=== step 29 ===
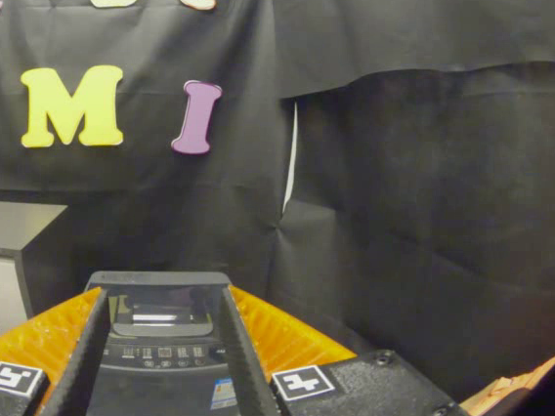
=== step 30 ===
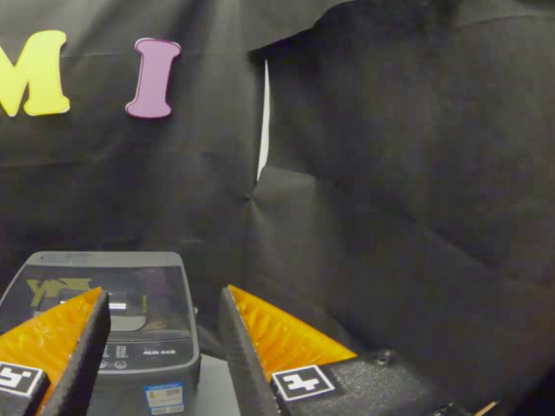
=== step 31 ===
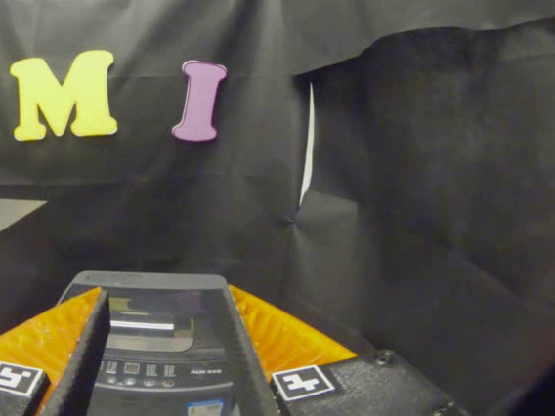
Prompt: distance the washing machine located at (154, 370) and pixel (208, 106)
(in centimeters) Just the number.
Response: 86

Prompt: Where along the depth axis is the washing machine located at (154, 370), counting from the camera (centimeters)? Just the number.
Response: 43

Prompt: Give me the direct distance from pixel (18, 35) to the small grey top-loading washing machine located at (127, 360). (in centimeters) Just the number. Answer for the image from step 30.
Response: 106

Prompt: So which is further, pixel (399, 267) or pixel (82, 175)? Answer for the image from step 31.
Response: pixel (82, 175)

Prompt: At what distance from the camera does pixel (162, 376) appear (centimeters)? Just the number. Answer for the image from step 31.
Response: 42

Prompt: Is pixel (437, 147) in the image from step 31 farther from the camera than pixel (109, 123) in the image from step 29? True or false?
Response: false

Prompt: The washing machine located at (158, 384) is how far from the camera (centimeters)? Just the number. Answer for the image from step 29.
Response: 46

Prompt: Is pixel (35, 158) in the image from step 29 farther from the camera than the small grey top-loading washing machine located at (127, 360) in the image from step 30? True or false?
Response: true

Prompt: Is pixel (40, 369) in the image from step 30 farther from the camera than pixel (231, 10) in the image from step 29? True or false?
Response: false

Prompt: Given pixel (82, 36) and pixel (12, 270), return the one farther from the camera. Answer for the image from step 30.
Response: pixel (82, 36)

